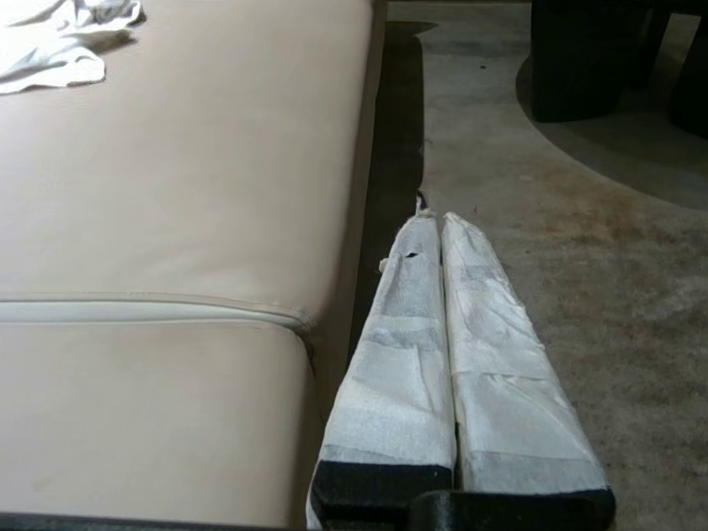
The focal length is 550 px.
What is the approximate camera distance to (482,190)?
48.61 inches

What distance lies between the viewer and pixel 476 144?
1374 mm

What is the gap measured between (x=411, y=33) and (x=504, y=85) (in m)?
0.480

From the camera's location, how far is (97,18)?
2.743 ft

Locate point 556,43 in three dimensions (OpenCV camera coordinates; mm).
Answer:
(479, -527, 1266)

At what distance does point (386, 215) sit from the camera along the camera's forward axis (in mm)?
1189

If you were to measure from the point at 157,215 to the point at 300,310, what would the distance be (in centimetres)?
17.9

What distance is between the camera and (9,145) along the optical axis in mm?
617

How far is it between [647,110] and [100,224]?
1462 mm

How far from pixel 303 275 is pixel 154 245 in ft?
0.451

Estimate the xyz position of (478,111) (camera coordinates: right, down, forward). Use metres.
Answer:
(0.344, -0.425, 1.493)

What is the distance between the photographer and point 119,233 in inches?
19.92

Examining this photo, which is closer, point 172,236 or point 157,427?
point 157,427

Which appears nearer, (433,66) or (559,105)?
(559,105)

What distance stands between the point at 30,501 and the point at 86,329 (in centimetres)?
13.9

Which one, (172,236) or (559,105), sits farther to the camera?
(559,105)

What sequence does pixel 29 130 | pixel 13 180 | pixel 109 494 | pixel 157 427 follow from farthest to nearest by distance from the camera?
1. pixel 29 130
2. pixel 13 180
3. pixel 157 427
4. pixel 109 494

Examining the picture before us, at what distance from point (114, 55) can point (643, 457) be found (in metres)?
0.936

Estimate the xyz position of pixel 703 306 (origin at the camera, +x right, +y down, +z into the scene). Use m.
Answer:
(0.639, 0.076, 0.964)

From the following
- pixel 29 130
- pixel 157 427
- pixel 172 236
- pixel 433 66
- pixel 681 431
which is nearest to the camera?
pixel 157 427

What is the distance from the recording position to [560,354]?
0.906 m

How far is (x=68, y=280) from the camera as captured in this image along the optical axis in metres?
0.471

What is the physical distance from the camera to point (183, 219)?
0.516 m
